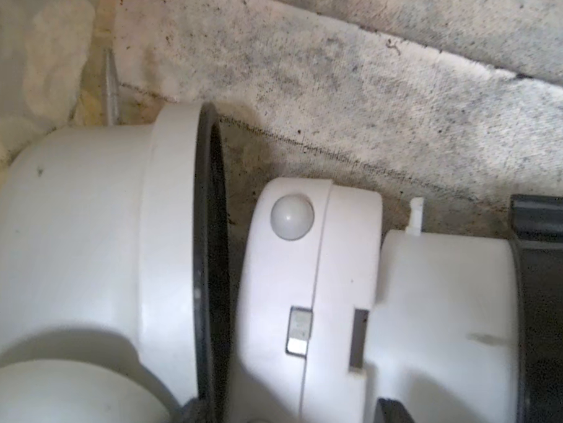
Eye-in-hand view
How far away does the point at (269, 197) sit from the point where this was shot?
About 0.131 m.
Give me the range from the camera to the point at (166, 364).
About 0.104 m.
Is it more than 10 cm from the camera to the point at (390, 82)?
Yes.
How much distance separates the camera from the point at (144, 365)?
About 0.105 m.
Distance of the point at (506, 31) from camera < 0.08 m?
No.
